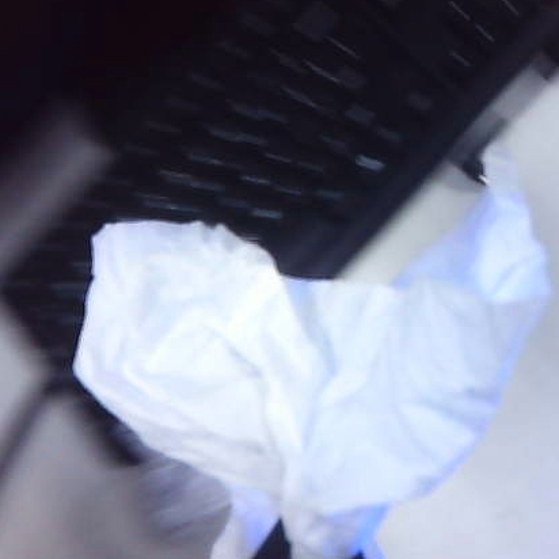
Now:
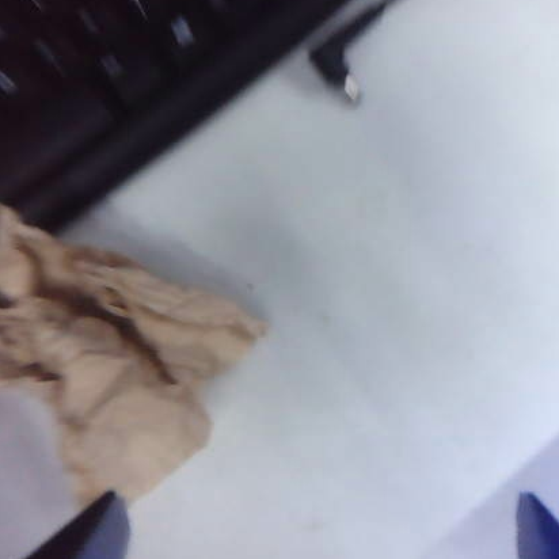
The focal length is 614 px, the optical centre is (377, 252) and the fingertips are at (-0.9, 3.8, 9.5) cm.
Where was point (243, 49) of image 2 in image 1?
[408, 167]
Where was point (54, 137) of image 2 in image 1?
[297, 243]
